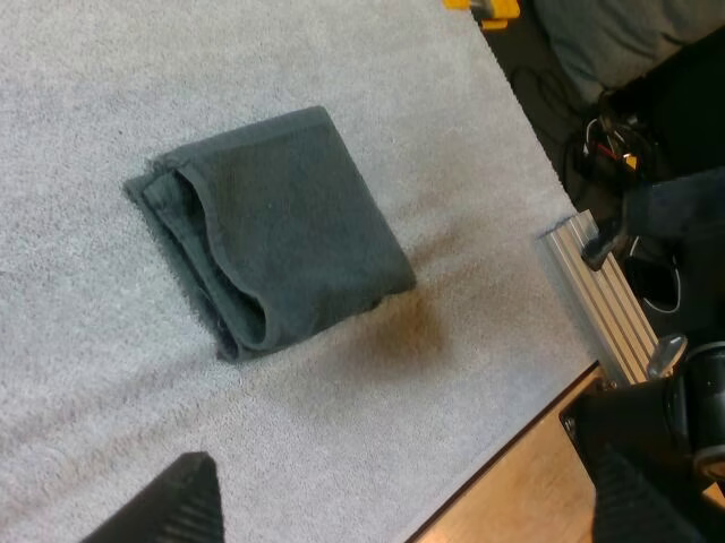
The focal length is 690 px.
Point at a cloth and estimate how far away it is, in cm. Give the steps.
Position in the image: (275, 236)
Opposite edges: (218, 135), (323, 328)
Size in the image = √((323 − 218)² + (328 − 135)²) = 220 px
Real size ≈ 14.4 cm
Depth = focal length × real size ÷ size in the image = 690 × 14.4 ÷ 220 = 45.2 cm
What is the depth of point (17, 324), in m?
0.34
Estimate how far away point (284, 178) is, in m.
0.48
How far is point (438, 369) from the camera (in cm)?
51.4
